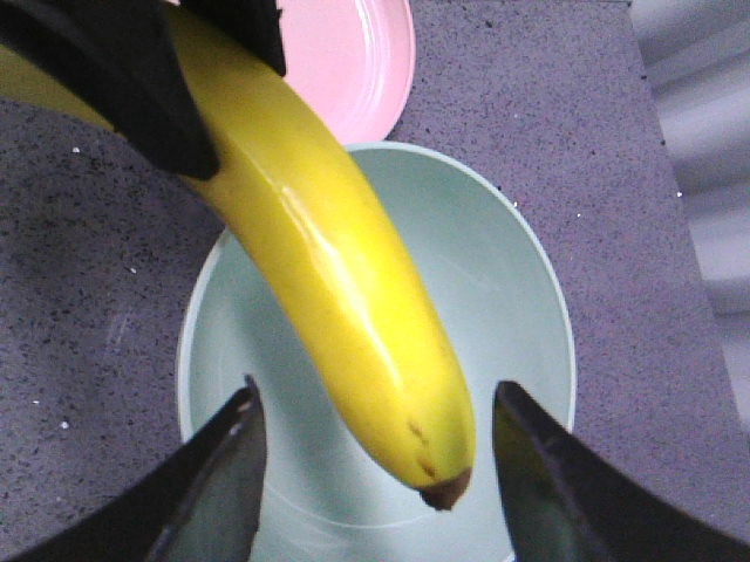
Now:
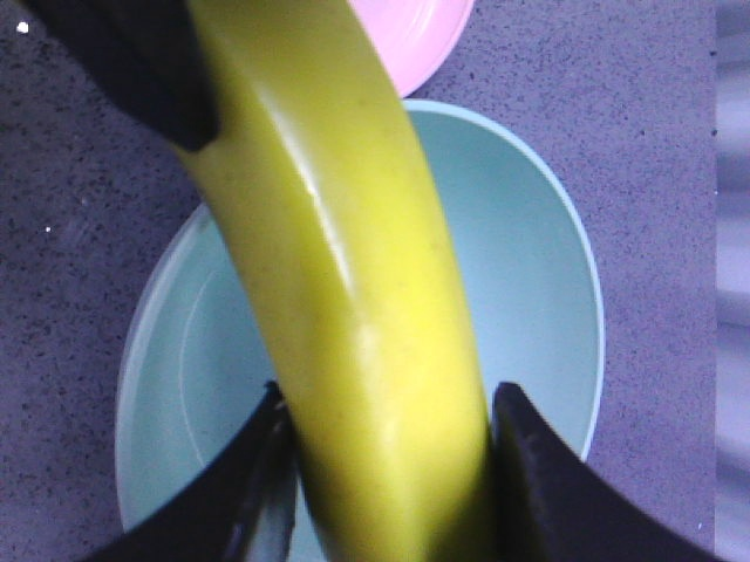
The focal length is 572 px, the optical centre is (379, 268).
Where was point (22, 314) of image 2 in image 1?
[96, 362]
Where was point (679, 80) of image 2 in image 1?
[617, 104]
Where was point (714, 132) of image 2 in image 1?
[663, 143]
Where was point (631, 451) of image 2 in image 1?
[653, 441]
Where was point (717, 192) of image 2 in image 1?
[681, 193]
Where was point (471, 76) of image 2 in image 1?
[427, 131]
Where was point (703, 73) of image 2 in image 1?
[639, 94]
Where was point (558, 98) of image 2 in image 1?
[508, 136]
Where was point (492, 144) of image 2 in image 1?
[438, 171]
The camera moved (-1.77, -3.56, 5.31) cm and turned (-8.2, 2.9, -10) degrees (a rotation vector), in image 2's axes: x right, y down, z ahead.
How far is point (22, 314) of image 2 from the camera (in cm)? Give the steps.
Match in image 1: (96, 362)
Lens distortion: small
Without the rotation = (96, 362) rotated by (8.2, -2.9, 10) degrees = (56, 227)
Parallax in y = 227 - 314 = -87 px
Pixels from centre = 227 - 268 = -41 px
Depth = (focal length * move down - pixels from centre * move ahead) / parallax = (572 * (-3.56) - (-41) * 5.31) / (-87) = (-2036.32 - (-217.71)) / (-87) = -1818.61 / (-87) = 20.9 cm
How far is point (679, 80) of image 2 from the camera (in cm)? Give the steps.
Match in image 1: (617, 104)
Lens distortion: small
Without the rotation = (617, 104) rotated by (8.2, -2.9, 10) degrees = (627, 60)
Parallax in x = 627 - 679 = -52 px
Pixels from centre = 627 - 379 = 248 px
Depth = (focal length * move right - pixels from centre * move ahead) / parallax = (572 * (-1.77) - 248 * 5.31) / (-52) = (-1012.44 - 1316.88) / (-52) = -2329.32 / (-52) = 44.8 cm
